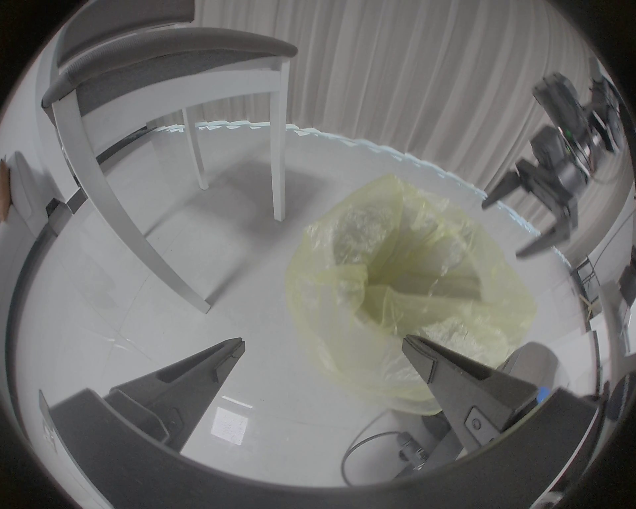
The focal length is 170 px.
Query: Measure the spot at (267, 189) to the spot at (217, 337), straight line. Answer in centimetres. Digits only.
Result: 53.0
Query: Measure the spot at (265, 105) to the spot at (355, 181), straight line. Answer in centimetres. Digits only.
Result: 103.8
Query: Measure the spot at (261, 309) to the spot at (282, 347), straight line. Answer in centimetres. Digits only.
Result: 9.4
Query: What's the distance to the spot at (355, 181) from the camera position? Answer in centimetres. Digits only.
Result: 75.5
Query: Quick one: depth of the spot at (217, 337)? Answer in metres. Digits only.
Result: 0.310
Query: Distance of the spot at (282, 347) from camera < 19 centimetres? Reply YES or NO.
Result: NO
